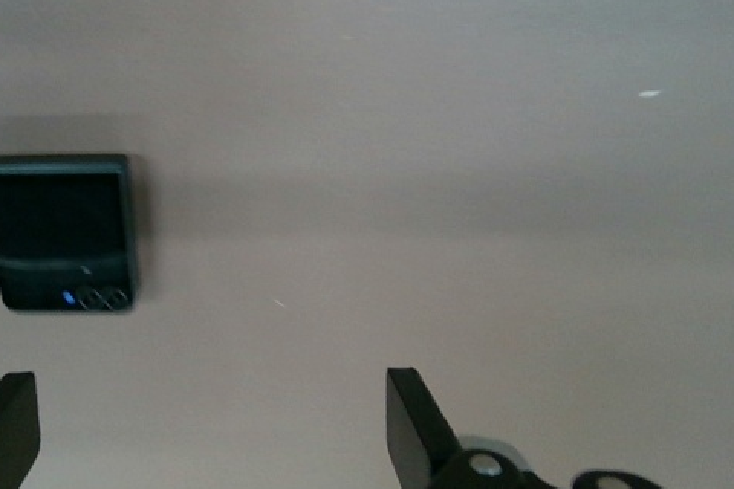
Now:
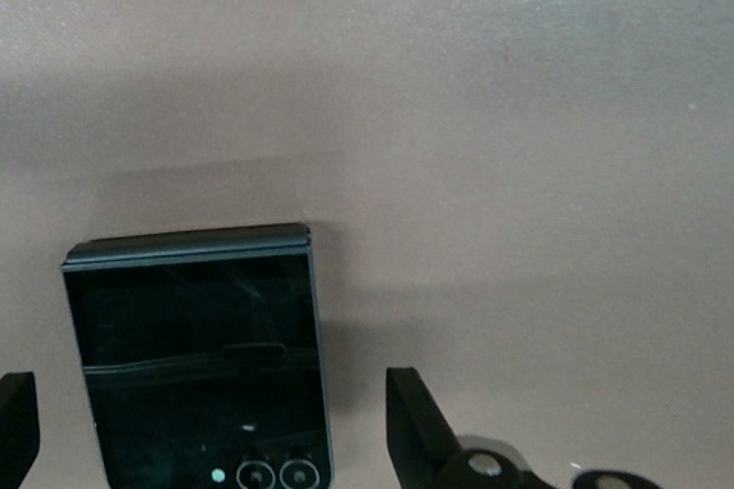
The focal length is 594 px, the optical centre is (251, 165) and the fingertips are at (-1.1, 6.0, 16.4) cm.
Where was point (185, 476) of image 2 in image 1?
[48, 296]
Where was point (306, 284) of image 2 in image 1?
[118, 189]
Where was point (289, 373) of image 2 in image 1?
[108, 239]
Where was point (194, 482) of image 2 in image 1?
[50, 297]
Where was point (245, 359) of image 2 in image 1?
[83, 229]
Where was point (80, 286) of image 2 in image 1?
out of view
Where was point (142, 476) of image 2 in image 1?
[23, 296]
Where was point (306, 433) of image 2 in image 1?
[118, 273]
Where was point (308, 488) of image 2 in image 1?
[120, 307]
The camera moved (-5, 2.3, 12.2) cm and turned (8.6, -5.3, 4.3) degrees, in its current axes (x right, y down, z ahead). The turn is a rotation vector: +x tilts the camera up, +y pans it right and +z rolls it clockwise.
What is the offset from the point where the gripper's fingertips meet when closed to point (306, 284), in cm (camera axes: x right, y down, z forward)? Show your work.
Match in image 1: (118, 189)
Lens distortion: small
Corrected for the turn = (118, 189) rotated by (-8.6, 5.3, -4.3) degrees = (178, 286)
Parallax in x = 178 − 306 = -128 px
Pixels from centre = 178 − 251 = -73 px
Depth = (focal length × move right − pixels from centre × move ahead) / parallax = (594 × (-5) − (-73) × 12.2) / (-128) = (-2970 − (-890.6)) / (-128) = -2079.4 / (-128) = 16.2 cm
Right of the camera = (x − centre x) × depth / focal length = (306 − 251) × 16.2 / 594 = 1.5 cm
Down from the camera = (y − centre y) × depth / focal length = (284 − 165) × 16.2 / 594 = 3.2 cm
From the fingertips = (right, down, depth) − fingertips = (1.5, 3.2, 16.2) − (-1.1, 6.0, 16.4) = (2.6, -2.8, -0.2) cm
Would the fingertips close on that exact spot? no
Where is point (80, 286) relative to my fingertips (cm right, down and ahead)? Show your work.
Match in image 1: out of view, so can't triangulate
Estimated depth ≈ 15.8 cm
Right of the camera = (x − centre x) × depth / focal length = (80 − 251) × 15.8 / 594 = -4.5 cm
Down from the camera = (y − centre y) × depth / focal length = (286 − 165) × 15.8 / 594 = 3.2 cm
From the fingertips = (right, down, depth) − fingertips = (-4.5, 3.2, 15.8) − (-1.1, 6.0, 16.4) = (-3.4, -2.8, -0.6) cm
Would the fingertips close on that exact spot? no
